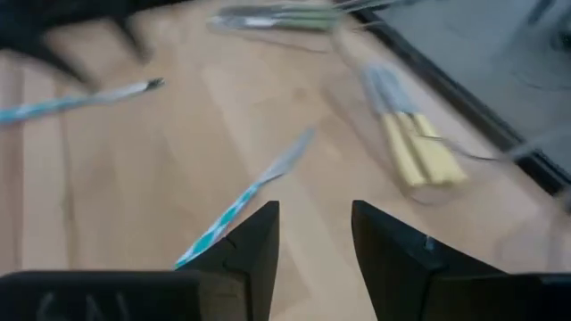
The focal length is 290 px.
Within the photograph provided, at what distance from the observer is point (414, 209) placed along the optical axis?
31.6 centimetres

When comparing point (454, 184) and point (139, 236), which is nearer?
point (139, 236)

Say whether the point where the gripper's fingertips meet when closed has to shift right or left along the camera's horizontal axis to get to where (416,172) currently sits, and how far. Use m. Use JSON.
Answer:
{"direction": "right", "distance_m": 0.134}

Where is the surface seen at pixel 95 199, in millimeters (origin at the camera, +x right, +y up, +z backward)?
(-207, -40, -311)

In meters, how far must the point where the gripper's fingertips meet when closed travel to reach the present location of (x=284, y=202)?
0.210

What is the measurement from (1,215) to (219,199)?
22.2 centimetres

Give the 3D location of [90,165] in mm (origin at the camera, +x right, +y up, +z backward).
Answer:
(-229, -4, -335)

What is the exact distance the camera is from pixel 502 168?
34.6cm

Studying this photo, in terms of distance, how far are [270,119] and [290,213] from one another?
13.8 centimetres

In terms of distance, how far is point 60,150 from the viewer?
1.137 ft

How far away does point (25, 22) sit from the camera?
171mm

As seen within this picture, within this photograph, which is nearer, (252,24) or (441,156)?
(441,156)

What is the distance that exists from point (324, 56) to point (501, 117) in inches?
10.39

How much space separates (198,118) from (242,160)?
0.304 feet

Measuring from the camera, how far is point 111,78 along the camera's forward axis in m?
0.423

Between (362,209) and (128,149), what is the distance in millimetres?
336

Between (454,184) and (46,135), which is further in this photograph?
(46,135)

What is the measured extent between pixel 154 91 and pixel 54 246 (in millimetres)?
227

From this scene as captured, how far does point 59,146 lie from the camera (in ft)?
1.148

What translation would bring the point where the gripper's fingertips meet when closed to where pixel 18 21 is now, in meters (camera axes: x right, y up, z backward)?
(-0.168, 0.101, -0.059)

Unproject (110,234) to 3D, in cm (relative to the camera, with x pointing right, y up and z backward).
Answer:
(-17.8, -7.3, -28.9)

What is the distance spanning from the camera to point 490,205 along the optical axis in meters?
0.320

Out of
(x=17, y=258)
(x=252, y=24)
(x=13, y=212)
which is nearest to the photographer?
(x=17, y=258)

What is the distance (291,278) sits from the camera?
271 mm

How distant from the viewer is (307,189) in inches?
12.88

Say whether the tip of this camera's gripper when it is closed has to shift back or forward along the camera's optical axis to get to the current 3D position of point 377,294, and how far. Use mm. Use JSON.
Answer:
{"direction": "back", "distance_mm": 26}

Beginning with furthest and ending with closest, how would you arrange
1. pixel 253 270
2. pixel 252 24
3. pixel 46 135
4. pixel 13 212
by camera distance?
pixel 252 24, pixel 46 135, pixel 13 212, pixel 253 270
